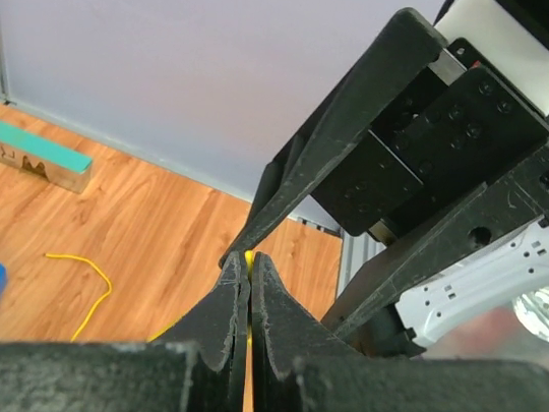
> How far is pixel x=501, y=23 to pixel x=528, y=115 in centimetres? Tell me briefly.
~3.6 centimetres
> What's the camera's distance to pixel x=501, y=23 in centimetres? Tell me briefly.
Somewhere near 17.0 centimetres.
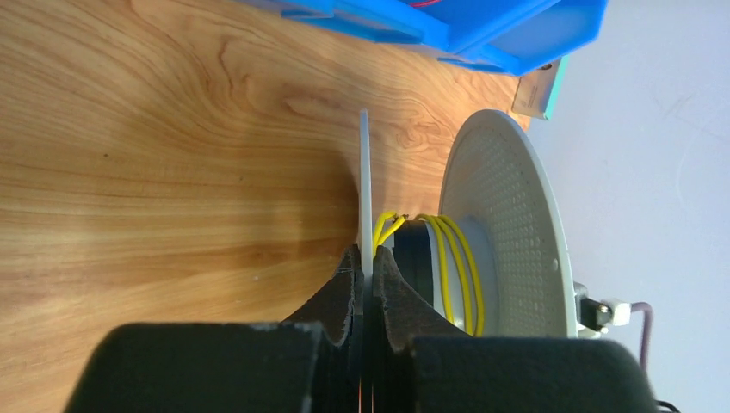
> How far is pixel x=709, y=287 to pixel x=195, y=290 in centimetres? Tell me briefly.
~73.1 centimetres
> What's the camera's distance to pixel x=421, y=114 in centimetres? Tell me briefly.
Somewhere near 33.3 centimetres.
